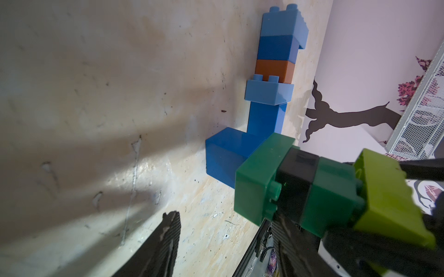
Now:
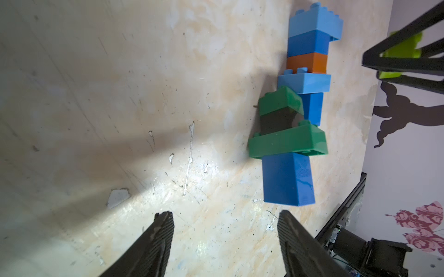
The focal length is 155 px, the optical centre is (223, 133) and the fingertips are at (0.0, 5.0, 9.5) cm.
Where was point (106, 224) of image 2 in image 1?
out of view
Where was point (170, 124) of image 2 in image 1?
[95, 145]
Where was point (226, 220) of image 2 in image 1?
[181, 251]
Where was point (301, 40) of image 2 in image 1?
[274, 44]
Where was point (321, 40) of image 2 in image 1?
[293, 48]
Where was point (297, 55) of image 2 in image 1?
[269, 60]
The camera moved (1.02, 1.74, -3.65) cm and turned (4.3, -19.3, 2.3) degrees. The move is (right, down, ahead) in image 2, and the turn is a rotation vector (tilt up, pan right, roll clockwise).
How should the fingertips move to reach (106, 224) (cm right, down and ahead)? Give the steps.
In image 1: out of view, so can't triangulate
Depth ≈ 9.9 cm
Right of the camera ≈ -7.5 cm
Down from the camera ≈ 5.5 cm
Offset = (right, down, depth) - fingertips = (-7.5, 5.5, 9.9) - (0.0, 5.0, 9.5) = (-7.5, 0.5, 0.4) cm
Between the fingers? no
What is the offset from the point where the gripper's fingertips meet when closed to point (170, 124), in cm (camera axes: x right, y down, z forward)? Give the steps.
In image 1: (95, 145)
Lens distortion: small
Without the rotation = (95, 145) rotated by (-4.3, 19.3, -2.3) degrees = (166, 157)
Disparity in y = 157 - 124 = 33 px
Pixels from centre = 157 - 133 = 24 px
Depth = (focal length * move down - pixels from centre * move ahead) / disparity = (155 * 1.74 - 24 * (-3.65)) / 33 = (269.7 - (-87.6)) / 33 = 357.3 / 33 = 10.8 cm
Right of the camera = (x - centre x) * depth / focal length = (170 - 223) * 10.8 / 155 = -3.7 cm
Down from the camera = (y - centre y) * depth / focal length = (124 - 133) * 10.8 / 155 = -0.6 cm
Offset = (right, down, depth) - fingertips = (-3.7, -0.6, 10.8) - (0.0, 5.0, 9.5) = (-3.7, -5.6, 1.3) cm
Between the fingers? no
